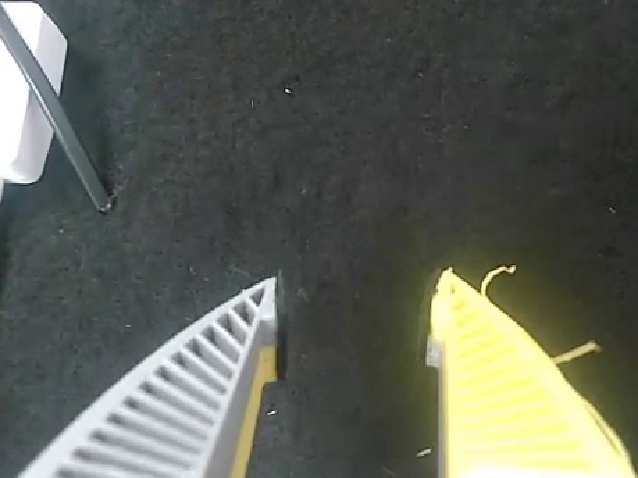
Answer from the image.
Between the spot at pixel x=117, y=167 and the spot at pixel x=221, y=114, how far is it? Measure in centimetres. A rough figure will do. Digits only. 3
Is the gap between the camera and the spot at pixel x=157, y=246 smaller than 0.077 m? nope
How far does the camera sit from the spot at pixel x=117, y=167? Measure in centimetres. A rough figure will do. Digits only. 18
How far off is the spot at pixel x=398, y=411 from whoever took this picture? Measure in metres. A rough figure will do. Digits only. 0.16
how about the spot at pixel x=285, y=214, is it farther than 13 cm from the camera yep
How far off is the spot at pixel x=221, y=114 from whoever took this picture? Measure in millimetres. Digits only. 187
